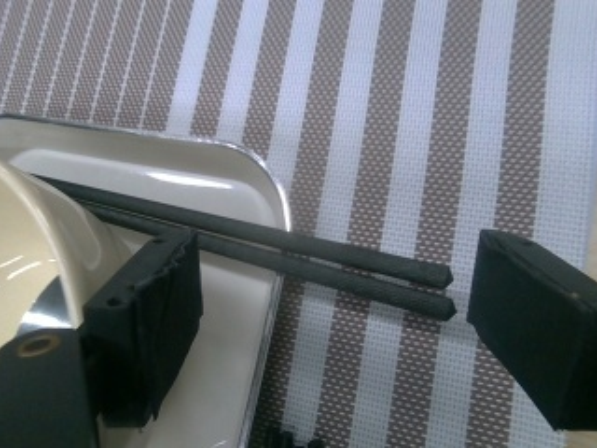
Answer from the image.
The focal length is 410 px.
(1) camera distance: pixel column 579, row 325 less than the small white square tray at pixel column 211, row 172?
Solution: yes
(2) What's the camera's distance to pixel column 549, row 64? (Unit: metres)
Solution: 0.133 metres
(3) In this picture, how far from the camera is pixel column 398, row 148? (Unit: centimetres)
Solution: 14.0 centimetres
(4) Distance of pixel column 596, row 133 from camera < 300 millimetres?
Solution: yes
